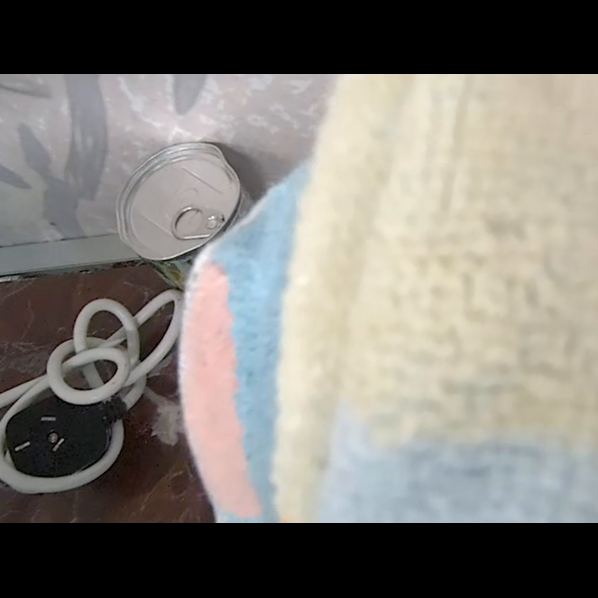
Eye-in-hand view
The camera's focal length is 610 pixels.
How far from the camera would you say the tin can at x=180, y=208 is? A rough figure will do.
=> 382 millimeters
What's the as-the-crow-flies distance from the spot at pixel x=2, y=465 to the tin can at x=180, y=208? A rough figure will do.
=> 174 millimeters
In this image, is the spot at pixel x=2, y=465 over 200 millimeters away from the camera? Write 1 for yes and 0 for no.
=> 1
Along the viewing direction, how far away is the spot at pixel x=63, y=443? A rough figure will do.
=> 401 millimeters
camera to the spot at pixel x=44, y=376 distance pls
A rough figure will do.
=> 427 millimeters
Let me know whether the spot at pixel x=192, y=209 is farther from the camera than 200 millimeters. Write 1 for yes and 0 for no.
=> 1
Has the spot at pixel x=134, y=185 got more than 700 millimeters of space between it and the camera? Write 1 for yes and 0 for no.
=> 0
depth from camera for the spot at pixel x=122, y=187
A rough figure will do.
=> 441 millimeters
